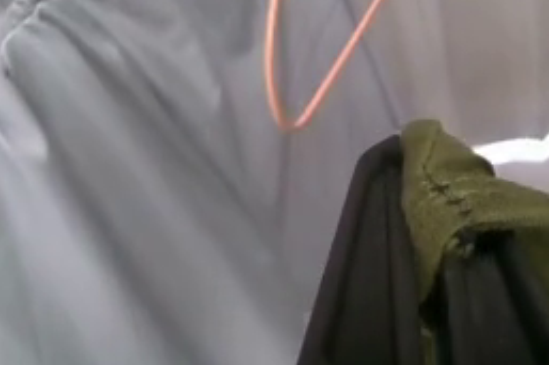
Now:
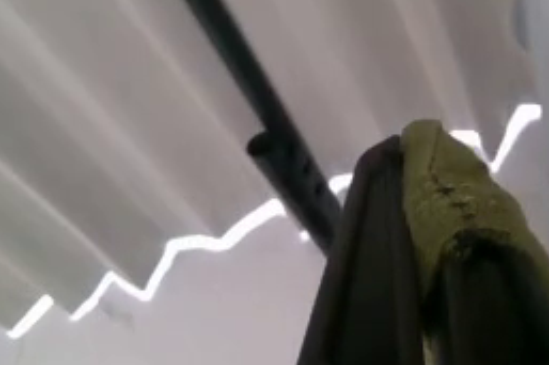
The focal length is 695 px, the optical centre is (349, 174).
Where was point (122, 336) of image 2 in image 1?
out of view
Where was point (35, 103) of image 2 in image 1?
out of view
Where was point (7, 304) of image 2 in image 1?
out of view
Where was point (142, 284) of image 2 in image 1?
out of view
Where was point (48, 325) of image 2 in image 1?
out of view
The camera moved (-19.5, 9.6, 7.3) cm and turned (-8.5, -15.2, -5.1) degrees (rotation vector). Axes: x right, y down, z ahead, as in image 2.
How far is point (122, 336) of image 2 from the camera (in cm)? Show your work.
Match in image 1: out of view, so can't triangulate
Depth by eye ≈ 143.1 cm
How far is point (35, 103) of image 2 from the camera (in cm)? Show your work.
Match in image 1: out of view, so can't triangulate
Depth by eye ≈ 120.2 cm
